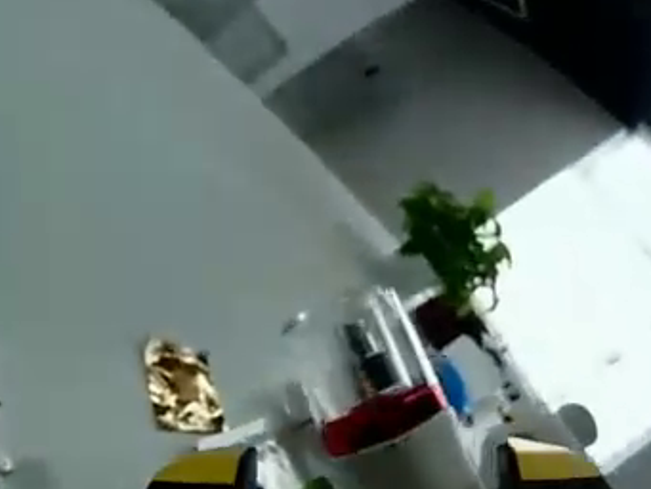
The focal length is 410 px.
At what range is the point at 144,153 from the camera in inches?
15.28

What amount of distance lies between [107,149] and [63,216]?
0.384 feet

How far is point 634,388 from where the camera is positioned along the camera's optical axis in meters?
1.644

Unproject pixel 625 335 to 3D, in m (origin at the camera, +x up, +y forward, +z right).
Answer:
(-0.482, 1.767, 1.665)

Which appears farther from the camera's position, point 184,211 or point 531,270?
point 531,270

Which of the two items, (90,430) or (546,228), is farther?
(546,228)

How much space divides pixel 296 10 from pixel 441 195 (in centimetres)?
195.6

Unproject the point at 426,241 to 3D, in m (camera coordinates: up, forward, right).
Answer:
(0.009, 0.998, 0.254)

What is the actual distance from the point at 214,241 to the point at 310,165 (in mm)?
777

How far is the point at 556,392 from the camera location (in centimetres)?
186.9

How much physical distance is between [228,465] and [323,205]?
2.948 ft

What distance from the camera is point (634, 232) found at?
1895 mm

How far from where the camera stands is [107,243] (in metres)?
0.268

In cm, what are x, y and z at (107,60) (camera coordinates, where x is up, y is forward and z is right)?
(23.6, 42.2, -27.9)

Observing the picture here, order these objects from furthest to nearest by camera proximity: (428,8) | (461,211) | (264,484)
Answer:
(428,8) → (461,211) → (264,484)

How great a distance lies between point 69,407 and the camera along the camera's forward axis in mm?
165

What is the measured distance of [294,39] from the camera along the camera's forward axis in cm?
250.5

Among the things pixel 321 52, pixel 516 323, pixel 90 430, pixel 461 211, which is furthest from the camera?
pixel 321 52

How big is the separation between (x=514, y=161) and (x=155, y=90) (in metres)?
2.372

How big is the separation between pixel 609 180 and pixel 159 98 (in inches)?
99.19

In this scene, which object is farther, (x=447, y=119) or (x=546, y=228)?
(x=447, y=119)

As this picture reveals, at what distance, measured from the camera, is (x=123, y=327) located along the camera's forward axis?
23.6cm

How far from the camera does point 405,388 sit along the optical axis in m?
0.121
